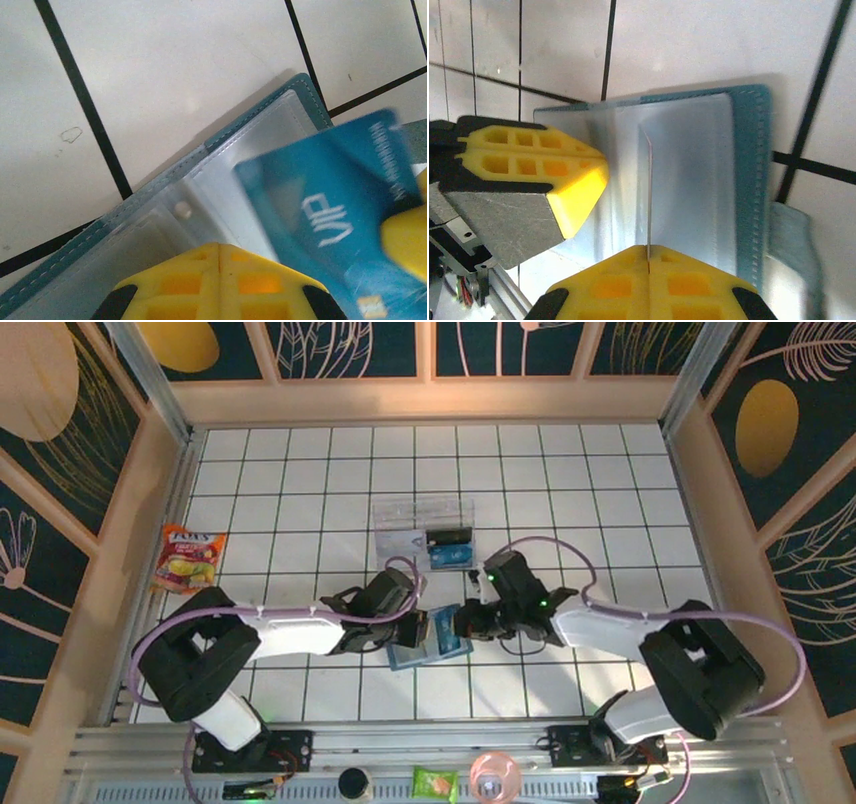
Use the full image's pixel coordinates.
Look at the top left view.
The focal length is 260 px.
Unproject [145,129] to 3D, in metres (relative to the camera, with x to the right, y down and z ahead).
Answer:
(-0.024, -0.011, 0.094)

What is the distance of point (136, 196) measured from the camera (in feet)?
0.293

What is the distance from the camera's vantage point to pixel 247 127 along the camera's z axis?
110 mm

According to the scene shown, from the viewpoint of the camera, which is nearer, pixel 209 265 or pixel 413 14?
pixel 209 265

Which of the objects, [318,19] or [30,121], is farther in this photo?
[318,19]

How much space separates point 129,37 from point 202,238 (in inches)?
2.99

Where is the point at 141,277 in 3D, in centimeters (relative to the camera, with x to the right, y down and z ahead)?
(-1.8, 3.0, 6.8)

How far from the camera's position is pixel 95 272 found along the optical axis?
8.0 cm

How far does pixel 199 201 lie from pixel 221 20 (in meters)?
0.074

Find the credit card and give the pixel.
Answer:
[327, 220]

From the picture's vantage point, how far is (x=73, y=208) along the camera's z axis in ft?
0.274

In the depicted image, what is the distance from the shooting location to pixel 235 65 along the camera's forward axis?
109mm

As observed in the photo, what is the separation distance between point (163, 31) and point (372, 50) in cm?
11.8

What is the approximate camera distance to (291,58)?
122mm

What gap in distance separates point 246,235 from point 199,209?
0.023 metres

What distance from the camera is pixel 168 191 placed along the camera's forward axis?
9.1 cm

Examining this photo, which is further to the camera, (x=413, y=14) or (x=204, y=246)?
(x=413, y=14)

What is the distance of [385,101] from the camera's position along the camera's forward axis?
0.487ft
